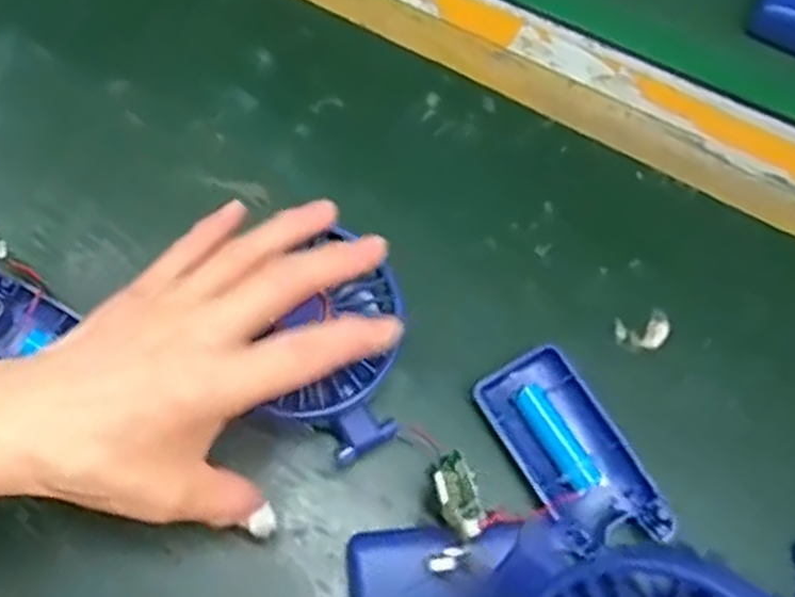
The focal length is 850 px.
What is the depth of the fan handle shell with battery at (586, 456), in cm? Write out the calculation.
Opposite edges: (533, 349), (665, 543)
Actual span: about 10.1 cm
Span in pixels = sqrt((665 - 533)^2 + (543 - 349)^2) = 235 px
Depth = focal length * actual span / span in pixels = 850 * 10.1 / 235 = 36.5 cm
